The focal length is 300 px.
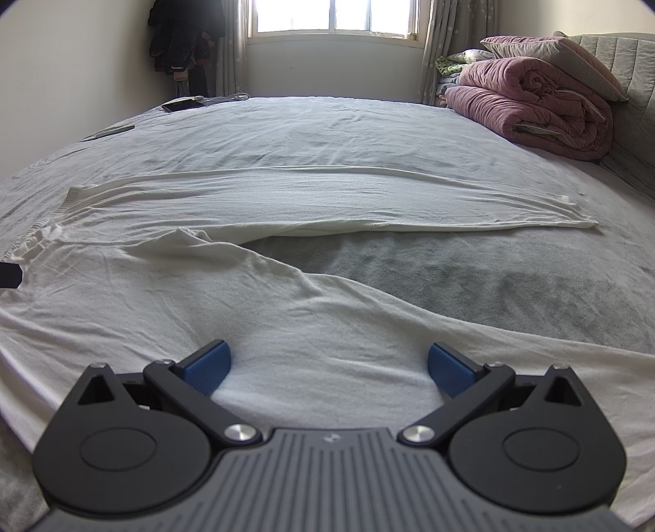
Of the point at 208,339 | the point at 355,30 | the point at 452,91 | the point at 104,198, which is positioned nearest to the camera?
the point at 208,339

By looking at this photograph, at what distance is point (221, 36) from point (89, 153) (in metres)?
1.97

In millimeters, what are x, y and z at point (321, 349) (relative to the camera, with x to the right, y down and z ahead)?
(-4, 38, 146)

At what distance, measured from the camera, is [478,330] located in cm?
15.3

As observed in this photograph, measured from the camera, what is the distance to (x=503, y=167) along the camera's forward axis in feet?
1.50

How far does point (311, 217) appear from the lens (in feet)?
0.82

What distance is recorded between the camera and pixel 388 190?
0.31m

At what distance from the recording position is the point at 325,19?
6.237ft

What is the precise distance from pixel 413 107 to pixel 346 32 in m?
1.48

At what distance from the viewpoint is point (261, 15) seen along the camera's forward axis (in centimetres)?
188.5

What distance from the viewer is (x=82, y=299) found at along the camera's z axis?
158 mm

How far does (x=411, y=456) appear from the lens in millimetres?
49

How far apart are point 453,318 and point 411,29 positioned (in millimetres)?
2706

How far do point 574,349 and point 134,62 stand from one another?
259.9cm

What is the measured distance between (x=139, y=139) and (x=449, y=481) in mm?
854

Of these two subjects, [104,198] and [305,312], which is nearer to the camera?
[305,312]

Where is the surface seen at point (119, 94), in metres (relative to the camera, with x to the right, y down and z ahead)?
(-1.454, -1.227, 1.462)

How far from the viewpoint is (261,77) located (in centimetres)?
211.0

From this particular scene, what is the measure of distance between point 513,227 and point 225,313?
27.5 centimetres

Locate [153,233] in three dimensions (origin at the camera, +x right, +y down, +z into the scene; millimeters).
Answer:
(-143, -31, 217)

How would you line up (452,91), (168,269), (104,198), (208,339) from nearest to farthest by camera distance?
(208,339) < (168,269) < (104,198) < (452,91)

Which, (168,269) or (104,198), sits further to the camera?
(104,198)

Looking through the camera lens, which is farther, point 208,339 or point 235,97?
point 235,97
